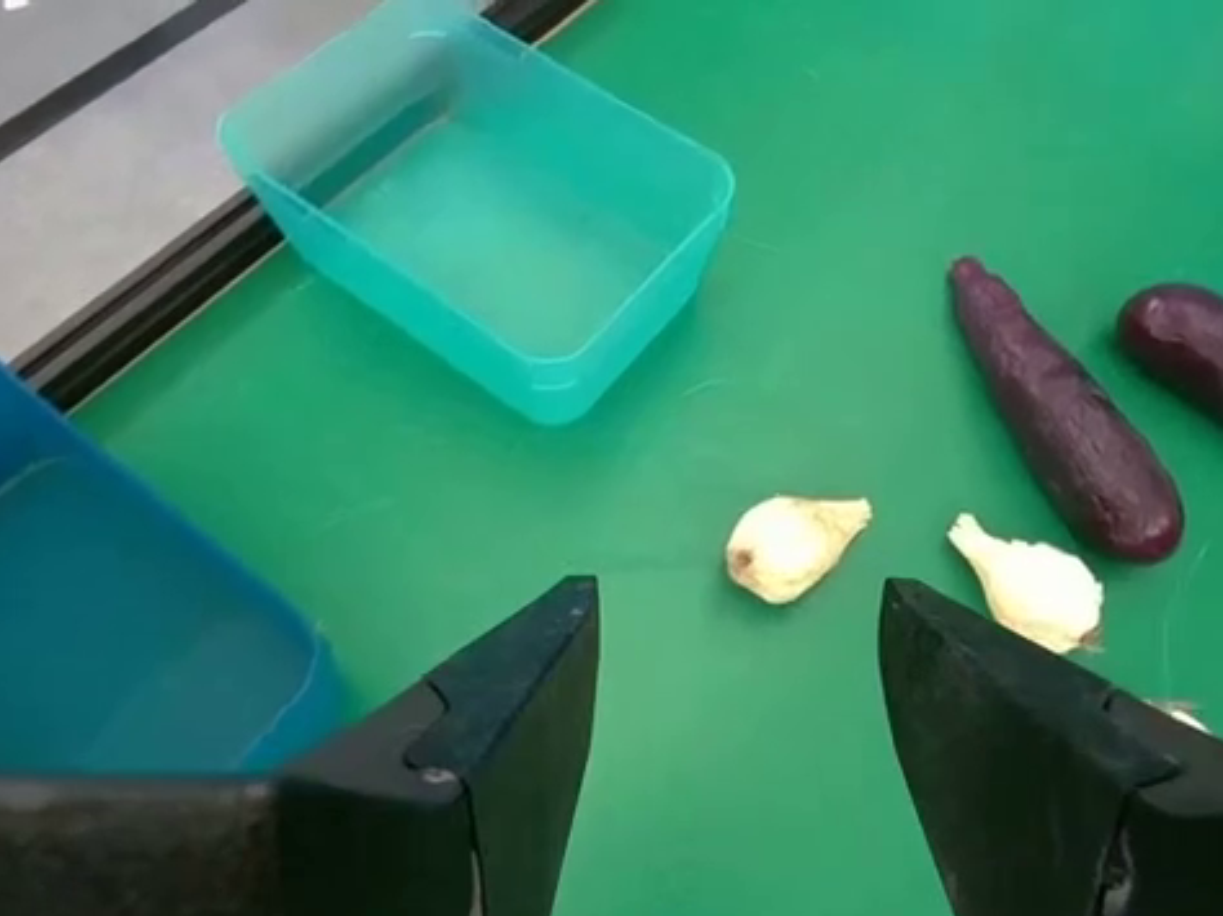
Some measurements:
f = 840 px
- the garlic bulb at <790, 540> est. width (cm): 4.7
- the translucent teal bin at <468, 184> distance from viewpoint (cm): 40.4
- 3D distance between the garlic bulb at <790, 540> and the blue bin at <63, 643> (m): 0.266
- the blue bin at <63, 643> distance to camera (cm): 29.7
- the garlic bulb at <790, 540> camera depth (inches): 12.2
